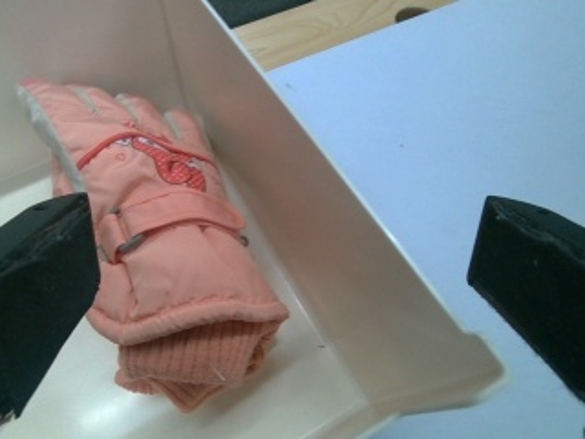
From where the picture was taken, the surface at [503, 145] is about 13.8 inches away.
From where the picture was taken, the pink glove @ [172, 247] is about 6.6 inches away.
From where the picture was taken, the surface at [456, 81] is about 15.1 inches away.
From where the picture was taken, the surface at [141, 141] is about 7.8 inches away.
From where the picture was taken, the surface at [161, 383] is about 6.9 inches away.
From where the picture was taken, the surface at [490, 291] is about 3.5 inches away.
